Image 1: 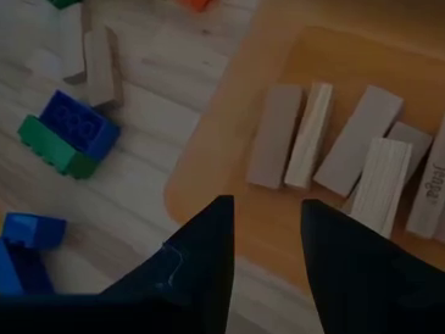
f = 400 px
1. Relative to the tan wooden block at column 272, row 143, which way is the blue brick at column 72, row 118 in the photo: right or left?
left
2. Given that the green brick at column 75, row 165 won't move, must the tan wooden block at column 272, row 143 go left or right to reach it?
left
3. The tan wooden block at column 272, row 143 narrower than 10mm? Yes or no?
no
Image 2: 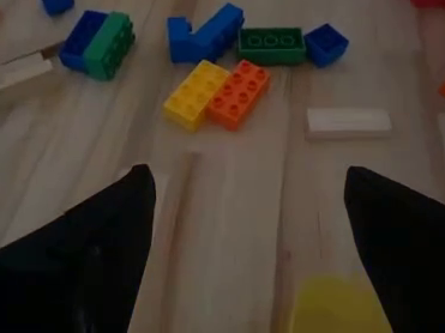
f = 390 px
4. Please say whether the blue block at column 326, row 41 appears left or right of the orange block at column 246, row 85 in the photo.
right
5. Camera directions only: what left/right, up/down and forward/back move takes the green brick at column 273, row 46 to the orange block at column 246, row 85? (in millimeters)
left 28, then down 41, then back 28
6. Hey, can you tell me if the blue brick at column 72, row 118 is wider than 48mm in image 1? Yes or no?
no
